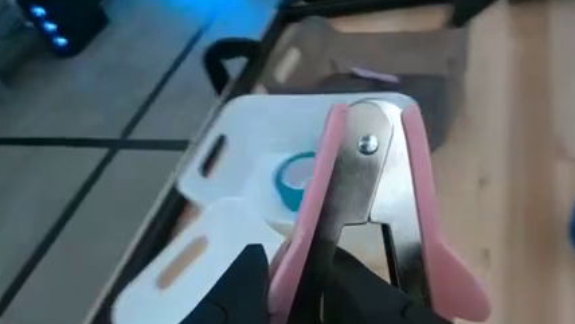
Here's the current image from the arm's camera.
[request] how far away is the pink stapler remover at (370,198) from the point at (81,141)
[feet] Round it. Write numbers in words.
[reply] Eight feet
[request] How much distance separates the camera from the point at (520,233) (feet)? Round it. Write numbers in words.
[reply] One foot
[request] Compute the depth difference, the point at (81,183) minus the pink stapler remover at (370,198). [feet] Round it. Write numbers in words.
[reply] Six feet
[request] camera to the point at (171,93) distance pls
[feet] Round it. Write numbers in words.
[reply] Eight feet
